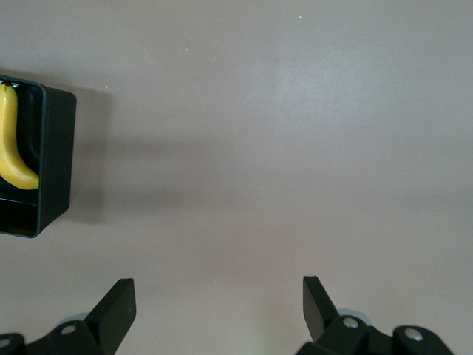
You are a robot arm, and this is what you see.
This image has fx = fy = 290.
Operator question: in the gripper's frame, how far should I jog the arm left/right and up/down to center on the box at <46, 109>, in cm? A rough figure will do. Left: 26 cm; up: 13 cm.
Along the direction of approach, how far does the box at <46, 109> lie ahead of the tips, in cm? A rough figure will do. 27 cm.
